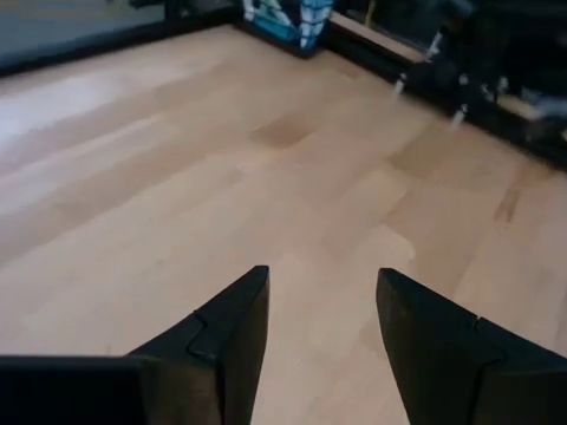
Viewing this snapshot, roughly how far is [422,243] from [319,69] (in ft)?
1.176

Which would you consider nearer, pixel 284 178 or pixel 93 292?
pixel 93 292

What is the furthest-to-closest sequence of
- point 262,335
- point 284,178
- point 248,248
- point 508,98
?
point 508,98 > point 284,178 > point 248,248 > point 262,335

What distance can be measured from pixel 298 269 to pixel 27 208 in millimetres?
238

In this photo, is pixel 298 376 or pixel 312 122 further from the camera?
pixel 312 122

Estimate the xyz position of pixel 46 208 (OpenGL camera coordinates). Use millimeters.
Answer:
(-205, 3, -330)

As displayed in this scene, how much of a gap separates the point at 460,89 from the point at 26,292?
0.612m

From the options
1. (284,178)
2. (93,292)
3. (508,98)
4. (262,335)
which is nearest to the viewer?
(262,335)

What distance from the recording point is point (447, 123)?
578 millimetres

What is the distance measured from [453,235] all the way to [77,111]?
0.435 metres

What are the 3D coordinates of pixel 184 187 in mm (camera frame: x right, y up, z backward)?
(-98, 25, -380)

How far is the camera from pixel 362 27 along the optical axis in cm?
76.3

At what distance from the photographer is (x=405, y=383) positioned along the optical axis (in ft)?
0.281

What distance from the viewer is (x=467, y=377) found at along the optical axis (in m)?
0.061

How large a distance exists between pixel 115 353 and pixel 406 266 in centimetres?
26.0

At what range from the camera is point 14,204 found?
326 millimetres

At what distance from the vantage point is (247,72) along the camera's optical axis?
565 millimetres

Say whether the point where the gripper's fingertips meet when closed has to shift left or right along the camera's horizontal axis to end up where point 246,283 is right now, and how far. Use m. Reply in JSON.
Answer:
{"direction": "left", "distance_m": 0.020}

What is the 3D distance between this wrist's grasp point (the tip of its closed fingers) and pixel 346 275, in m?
0.241

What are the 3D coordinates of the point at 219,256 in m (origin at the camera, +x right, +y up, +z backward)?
(-0.056, -0.038, -0.331)

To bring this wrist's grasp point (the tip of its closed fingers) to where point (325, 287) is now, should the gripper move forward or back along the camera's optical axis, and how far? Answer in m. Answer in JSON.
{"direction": "forward", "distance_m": 0.221}

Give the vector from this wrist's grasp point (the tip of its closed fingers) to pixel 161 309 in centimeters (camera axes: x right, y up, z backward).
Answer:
(-10.3, -5.3, -17.8)

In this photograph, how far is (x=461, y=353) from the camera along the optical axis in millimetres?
63

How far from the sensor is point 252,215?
37.1 centimetres

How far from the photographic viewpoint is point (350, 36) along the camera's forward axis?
0.697m

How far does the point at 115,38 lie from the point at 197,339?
1.887ft

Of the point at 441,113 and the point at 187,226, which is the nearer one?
the point at 187,226
